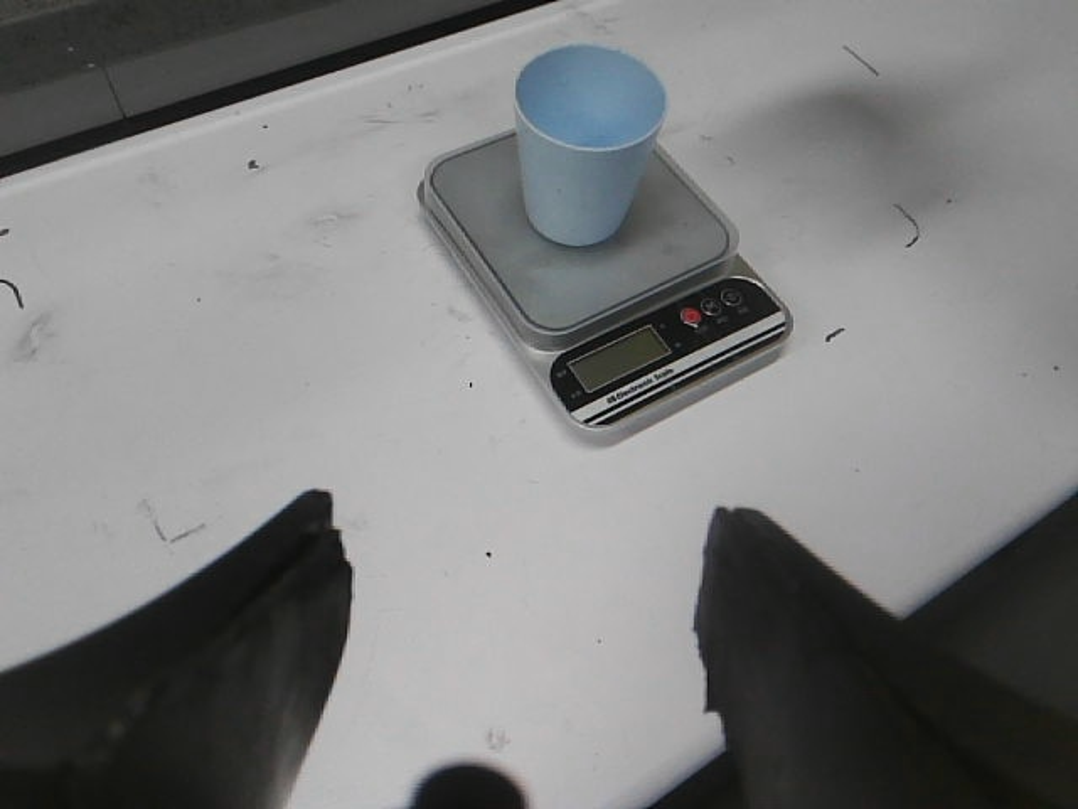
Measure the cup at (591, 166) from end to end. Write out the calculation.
Real span ≈ 9.9 cm
Opposite edges: (591, 46), (591, 243)
Span in pixels = 243 - 46 = 197 px
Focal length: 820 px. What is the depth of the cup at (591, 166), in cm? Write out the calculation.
Distance = focal length · real span / span in pixels = 820 · 9.9 / 197 = 41.2 cm
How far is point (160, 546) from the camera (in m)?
0.391
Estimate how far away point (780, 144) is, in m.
0.571
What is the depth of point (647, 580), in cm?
39.5
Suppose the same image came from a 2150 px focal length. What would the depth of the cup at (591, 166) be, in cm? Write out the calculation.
Distance = focal length · real span / span in pixels = 2150 · 9.9 / 197 = 108.0 cm
